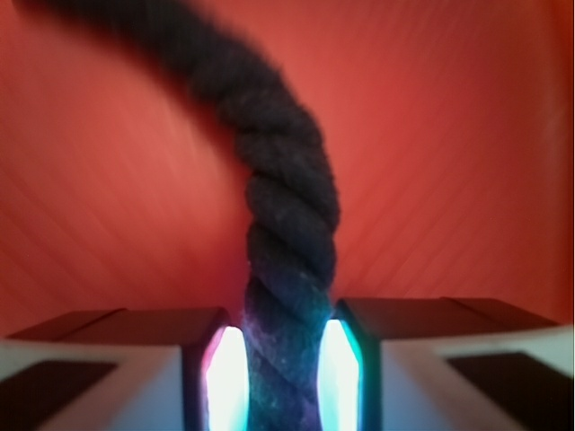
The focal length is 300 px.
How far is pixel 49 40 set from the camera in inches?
3.19

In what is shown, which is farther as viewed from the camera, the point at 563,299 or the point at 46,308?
the point at 563,299

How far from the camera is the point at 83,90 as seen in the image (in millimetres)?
84

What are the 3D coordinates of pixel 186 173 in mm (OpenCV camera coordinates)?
(-27, -14, 91)

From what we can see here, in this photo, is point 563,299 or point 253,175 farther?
point 563,299

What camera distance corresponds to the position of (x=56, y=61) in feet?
0.27

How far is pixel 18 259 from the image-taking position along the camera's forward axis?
3.32 inches

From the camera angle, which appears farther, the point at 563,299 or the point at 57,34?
the point at 563,299

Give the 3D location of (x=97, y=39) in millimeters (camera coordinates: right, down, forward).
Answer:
(-53, -55, 84)

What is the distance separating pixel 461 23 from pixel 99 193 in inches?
5.48

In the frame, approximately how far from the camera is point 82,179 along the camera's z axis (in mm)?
86

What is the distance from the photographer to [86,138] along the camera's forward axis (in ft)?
0.28

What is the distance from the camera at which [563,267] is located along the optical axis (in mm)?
116

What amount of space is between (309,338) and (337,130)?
0.213 feet

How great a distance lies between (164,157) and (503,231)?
127 millimetres

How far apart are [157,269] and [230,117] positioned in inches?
2.02

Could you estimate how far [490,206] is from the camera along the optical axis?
10.9cm

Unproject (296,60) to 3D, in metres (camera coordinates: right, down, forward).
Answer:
(0.007, -0.051, 0.093)

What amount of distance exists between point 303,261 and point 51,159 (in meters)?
0.08

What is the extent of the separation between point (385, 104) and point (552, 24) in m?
0.10

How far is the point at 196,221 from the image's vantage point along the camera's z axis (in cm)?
9.2
